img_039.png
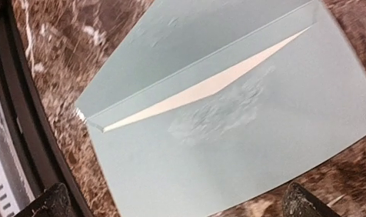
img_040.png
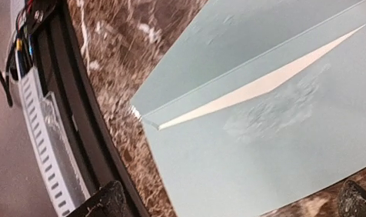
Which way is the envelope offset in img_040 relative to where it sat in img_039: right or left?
right
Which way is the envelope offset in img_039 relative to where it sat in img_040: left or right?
left
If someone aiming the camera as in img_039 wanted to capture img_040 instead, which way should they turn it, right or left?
left
